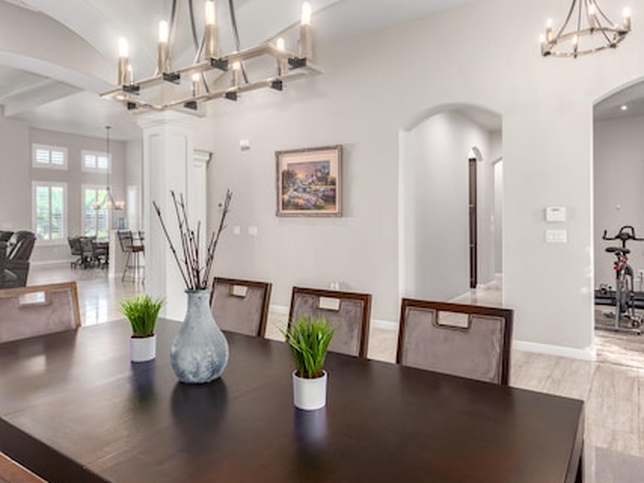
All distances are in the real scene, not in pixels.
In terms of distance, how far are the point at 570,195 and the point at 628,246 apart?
4544 mm

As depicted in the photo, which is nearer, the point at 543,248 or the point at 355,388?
the point at 355,388

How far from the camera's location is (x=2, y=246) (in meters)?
5.73

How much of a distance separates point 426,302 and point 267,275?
14.2 feet

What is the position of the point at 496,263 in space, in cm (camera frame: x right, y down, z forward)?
(382, 46, 1006)

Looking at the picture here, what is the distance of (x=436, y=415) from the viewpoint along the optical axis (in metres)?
1.31

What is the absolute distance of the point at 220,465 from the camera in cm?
103

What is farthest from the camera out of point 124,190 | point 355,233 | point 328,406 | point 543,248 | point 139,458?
point 124,190

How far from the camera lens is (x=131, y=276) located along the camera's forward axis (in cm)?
981

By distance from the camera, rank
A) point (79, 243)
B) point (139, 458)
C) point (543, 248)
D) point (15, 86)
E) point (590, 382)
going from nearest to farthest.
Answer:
1. point (139, 458)
2. point (590, 382)
3. point (543, 248)
4. point (15, 86)
5. point (79, 243)

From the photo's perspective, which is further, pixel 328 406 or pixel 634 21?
pixel 634 21

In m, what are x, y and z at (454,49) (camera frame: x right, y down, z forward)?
(1.37, -1.99, 4.66)

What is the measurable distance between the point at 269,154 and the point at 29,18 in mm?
3057

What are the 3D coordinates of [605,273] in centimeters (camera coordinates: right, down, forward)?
(479, 54, 782)

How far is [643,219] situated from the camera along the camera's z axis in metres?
7.53

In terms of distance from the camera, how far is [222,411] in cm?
133

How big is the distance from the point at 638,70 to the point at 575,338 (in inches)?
93.9

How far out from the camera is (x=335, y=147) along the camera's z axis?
539cm

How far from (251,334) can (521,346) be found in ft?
10.2

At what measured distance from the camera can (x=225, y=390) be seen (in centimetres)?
149

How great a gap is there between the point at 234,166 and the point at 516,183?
145 inches

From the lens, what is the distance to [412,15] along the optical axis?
4779 millimetres

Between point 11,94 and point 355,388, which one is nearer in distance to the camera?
point 355,388
